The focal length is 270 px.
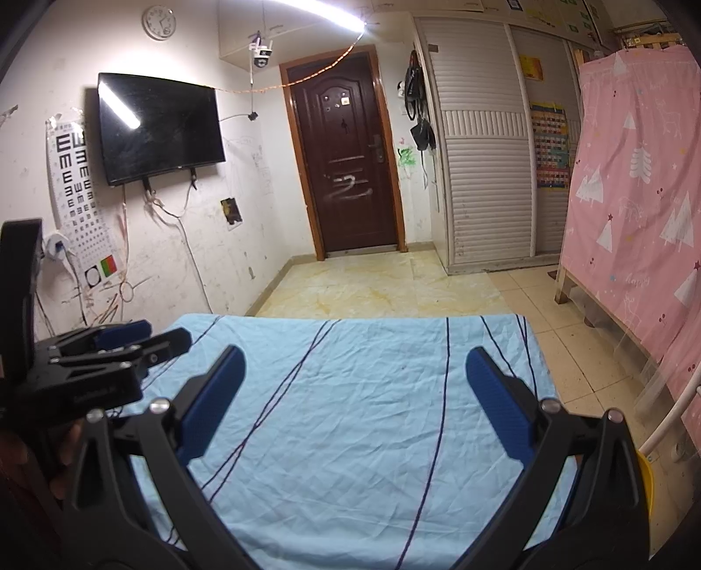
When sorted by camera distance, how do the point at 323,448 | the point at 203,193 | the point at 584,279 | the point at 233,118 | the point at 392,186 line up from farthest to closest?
the point at 392,186, the point at 233,118, the point at 203,193, the point at 584,279, the point at 323,448

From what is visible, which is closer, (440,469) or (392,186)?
(440,469)

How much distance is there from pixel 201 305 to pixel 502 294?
190.6 cm

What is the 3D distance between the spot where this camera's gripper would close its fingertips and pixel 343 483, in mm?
128

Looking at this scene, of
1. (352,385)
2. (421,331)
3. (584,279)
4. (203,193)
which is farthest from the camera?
(203,193)

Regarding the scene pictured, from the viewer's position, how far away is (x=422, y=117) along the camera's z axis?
5.391 ft

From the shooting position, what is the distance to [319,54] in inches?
73.02

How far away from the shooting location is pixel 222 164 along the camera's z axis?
1.624 metres

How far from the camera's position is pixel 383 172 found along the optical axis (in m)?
2.375

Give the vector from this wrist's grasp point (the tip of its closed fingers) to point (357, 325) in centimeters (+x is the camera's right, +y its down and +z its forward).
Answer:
(0.2, 2.8, 22.0)

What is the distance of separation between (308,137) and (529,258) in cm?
223.4

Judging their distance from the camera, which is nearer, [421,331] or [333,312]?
[421,331]

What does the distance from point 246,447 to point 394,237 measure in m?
2.526

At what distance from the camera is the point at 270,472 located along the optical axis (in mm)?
174

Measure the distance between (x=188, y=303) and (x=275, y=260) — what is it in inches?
47.93

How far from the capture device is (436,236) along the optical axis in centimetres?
229.7

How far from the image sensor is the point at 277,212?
255.5 cm

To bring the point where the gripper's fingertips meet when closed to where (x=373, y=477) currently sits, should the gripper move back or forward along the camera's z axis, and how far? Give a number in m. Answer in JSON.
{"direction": "forward", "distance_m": 0.035}

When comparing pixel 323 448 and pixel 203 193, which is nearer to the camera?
pixel 323 448

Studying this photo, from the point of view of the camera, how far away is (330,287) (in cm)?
218.1

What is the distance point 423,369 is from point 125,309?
1186 millimetres

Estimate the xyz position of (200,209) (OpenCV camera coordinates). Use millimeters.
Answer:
(-934, -404, 1410)

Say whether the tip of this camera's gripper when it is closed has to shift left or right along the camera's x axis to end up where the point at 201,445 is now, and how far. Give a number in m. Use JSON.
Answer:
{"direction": "left", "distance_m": 0.052}

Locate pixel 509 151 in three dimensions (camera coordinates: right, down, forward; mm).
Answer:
(1110, -893, 1553)

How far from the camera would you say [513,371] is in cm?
22.8

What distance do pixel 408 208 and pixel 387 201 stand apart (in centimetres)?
21.0

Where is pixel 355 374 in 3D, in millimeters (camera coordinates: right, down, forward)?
(1, 105, 277)
